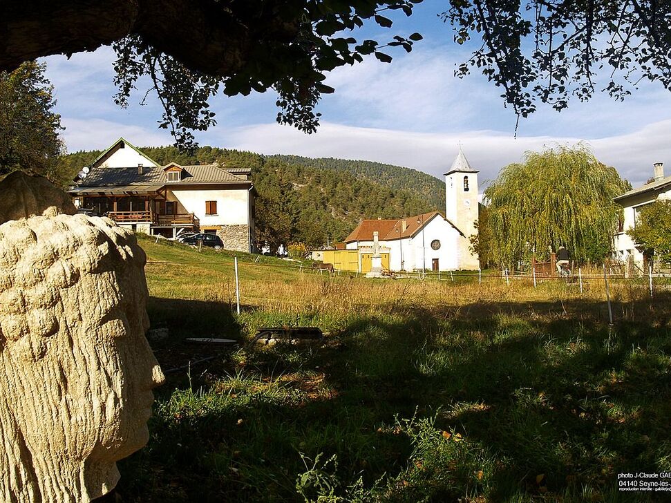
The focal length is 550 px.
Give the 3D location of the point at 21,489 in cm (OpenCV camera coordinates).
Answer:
(-109, 83, 189)

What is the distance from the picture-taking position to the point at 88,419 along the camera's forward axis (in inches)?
72.4

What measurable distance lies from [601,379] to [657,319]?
4.16m

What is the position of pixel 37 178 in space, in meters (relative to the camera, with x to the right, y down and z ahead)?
(-1.14, -0.28, 2.07)

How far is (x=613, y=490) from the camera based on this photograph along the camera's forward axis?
366cm

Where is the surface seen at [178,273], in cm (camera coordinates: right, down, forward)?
(-564, 81, 1963)

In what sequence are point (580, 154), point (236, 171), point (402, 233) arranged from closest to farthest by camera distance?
1. point (580, 154)
2. point (236, 171)
3. point (402, 233)

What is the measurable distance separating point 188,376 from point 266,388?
89 centimetres

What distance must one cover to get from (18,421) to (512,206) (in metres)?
27.6

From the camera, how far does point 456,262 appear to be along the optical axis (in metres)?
56.8

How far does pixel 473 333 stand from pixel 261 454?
500 cm

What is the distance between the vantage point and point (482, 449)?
4249 mm

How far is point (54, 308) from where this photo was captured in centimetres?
181

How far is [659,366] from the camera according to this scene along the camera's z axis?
264 inches

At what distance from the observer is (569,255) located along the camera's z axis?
2583 cm

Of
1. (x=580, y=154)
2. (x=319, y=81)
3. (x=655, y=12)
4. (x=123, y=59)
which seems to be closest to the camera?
(x=319, y=81)

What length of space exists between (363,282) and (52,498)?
13319mm

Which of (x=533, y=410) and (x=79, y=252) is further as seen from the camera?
(x=533, y=410)

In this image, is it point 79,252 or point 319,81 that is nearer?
point 79,252

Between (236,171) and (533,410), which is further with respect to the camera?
(236,171)

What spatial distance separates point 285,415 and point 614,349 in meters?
4.61

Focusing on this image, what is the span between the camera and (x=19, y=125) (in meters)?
29.5

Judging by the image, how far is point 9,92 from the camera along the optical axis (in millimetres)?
28669
